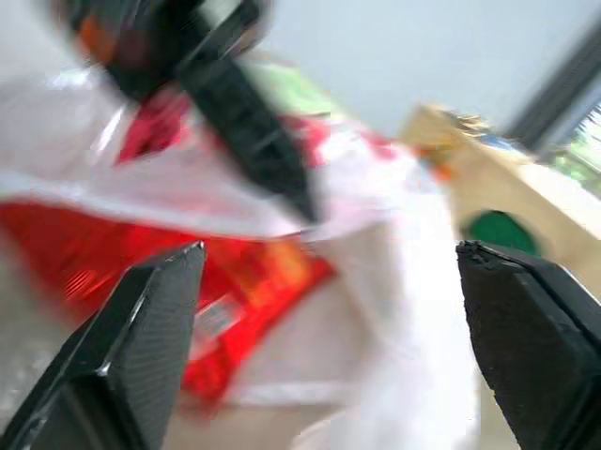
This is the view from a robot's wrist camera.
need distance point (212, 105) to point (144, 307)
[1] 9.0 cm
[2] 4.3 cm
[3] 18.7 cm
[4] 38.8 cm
1

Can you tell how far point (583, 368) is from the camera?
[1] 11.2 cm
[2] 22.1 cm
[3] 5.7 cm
3

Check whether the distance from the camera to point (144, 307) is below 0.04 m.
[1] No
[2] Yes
1

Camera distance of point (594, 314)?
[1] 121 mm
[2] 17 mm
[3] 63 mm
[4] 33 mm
3

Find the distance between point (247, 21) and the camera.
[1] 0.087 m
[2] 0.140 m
2

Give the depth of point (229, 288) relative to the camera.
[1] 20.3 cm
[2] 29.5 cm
1

